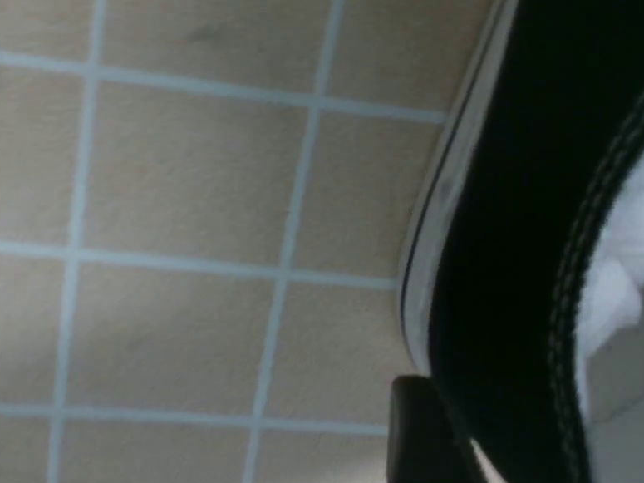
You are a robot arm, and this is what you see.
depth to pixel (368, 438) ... 20 centimetres
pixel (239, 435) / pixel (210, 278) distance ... 4 centimetres
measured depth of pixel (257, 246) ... 18 centimetres
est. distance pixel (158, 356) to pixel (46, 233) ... 4 centimetres
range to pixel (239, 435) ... 19 centimetres
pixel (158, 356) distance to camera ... 18 centimetres
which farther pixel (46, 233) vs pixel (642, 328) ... Pixel (642, 328)
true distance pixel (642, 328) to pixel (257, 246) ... 10 centimetres
